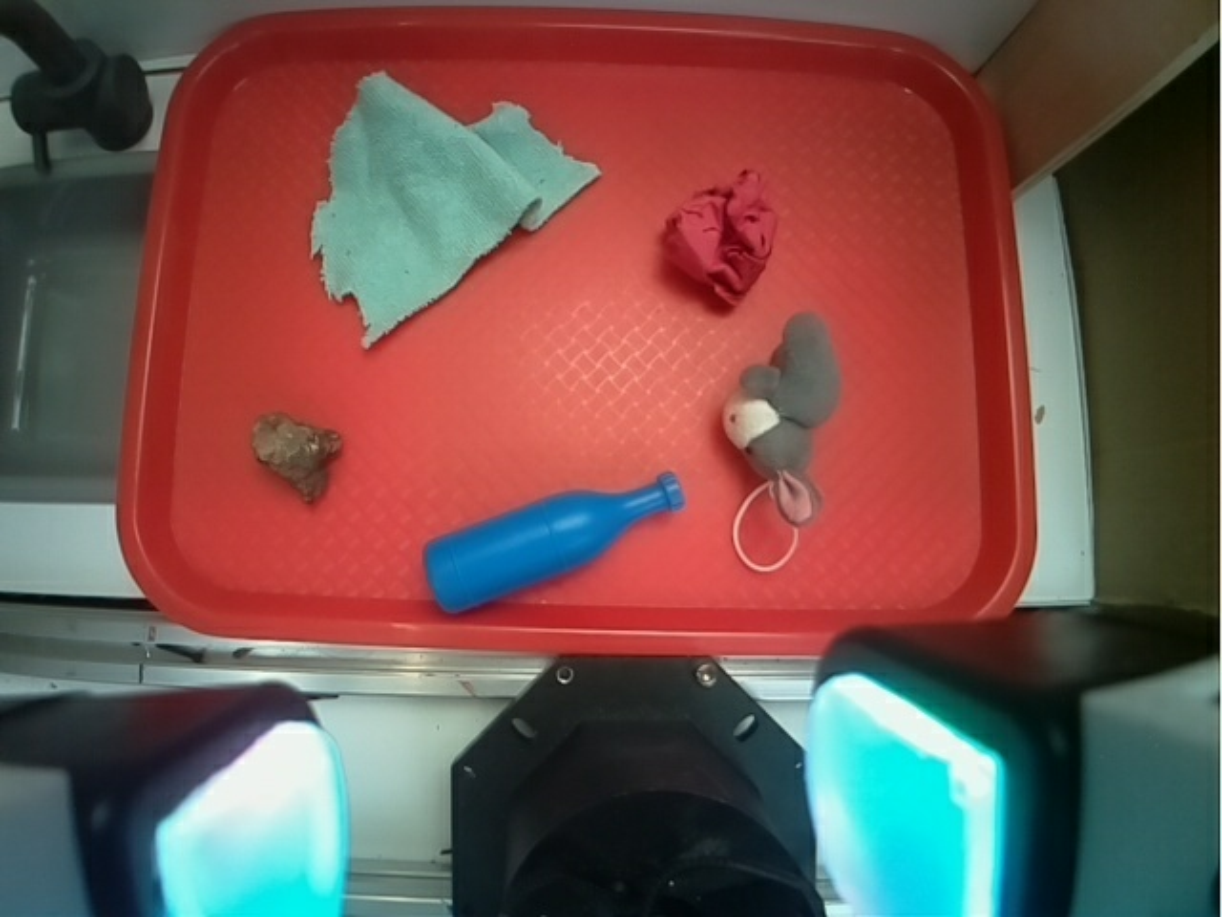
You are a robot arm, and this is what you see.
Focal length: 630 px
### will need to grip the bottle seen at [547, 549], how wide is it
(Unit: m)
Somewhere near 0.03 m.

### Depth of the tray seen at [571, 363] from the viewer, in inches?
The depth is 11 in.

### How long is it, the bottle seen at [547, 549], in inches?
close to 4 in

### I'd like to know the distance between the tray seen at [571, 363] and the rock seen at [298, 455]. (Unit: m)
Straight line: 0.12 m.

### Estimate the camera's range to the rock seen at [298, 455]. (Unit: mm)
Close to 253 mm.

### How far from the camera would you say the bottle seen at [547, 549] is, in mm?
Its depth is about 250 mm.

